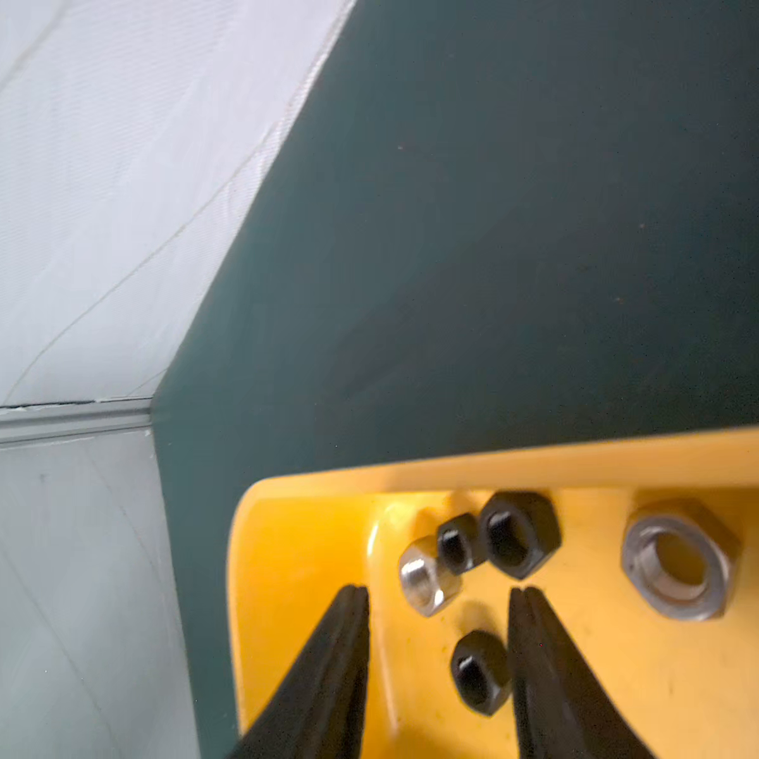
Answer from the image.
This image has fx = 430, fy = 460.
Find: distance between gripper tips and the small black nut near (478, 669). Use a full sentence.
Right now, the small black nut near (478, 669) is 69 mm from the gripper tips.
